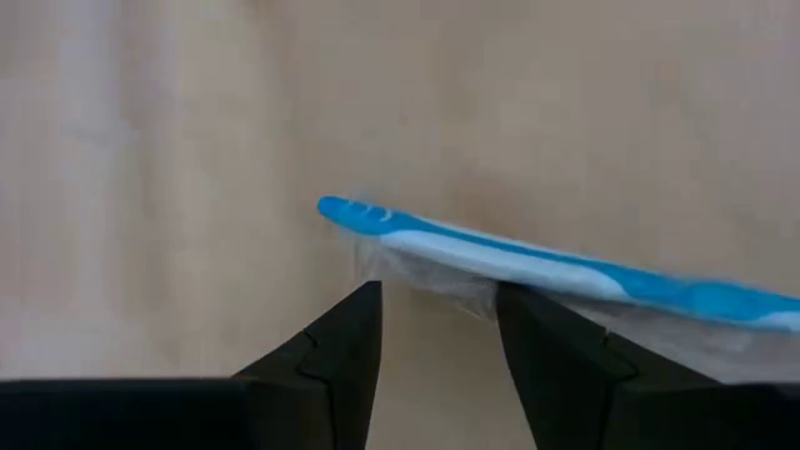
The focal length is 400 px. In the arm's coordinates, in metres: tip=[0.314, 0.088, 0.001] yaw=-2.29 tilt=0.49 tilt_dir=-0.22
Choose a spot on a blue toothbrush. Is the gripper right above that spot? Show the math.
Blue toothbrush: pixel (538, 265)
Spot straight below the gripper: (440, 294)
Offset right in the image ≈ 0.025 m
Offset up in the image ≈ 0.008 m
Image right, in the arm's axes = (cos(yaw), sin(yaw)) = (cos(-2.29), sin(-2.29)) = (-0.659, -0.752)
Image up, in the arm's axes = (-sin(yaw), cos(yaw)) = (0.752, -0.659)
Move = offset right · image right + offset up · image up = 0.025 · (-0.659, -0.752) + 0.008 · (0.752, -0.659) = (-0.010, -0.024) m
New position = tip + move = (0.314, 0.088) + (-0.010, -0.024) = (0.304, 0.064) m
Distance to move = √((-0.010)² + (-0.024)²) = 0.026 m
Lined up (within 0.02 m)? 0.026 ≥ 0.02, so no
